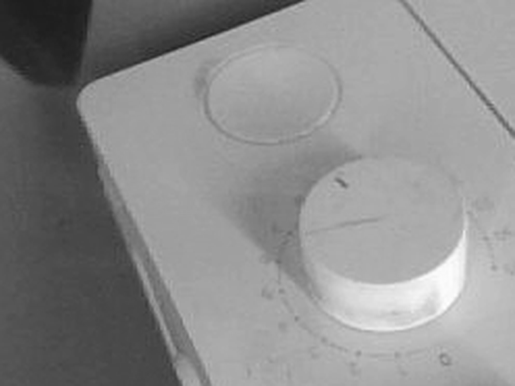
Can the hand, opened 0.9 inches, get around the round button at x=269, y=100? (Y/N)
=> N
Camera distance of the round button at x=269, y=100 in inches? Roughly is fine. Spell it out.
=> ten inches
